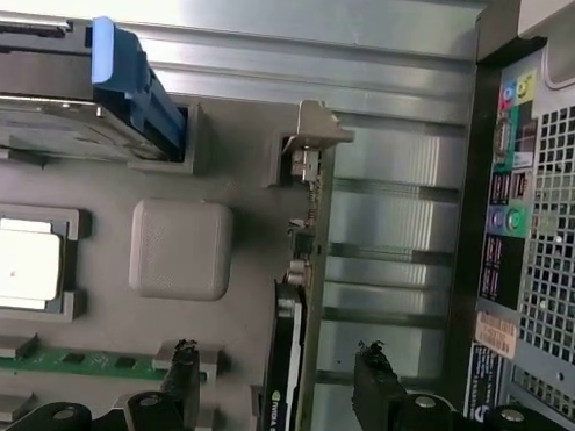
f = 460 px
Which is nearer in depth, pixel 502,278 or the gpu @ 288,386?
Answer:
The gpu @ 288,386
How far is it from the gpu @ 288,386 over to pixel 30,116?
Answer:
Approximately 14.6 centimeters
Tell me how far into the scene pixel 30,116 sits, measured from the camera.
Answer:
Approximately 13.0 centimeters
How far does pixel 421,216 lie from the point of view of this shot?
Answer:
Approximately 28.6 centimeters
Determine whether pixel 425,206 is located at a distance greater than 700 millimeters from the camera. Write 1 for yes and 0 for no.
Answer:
0
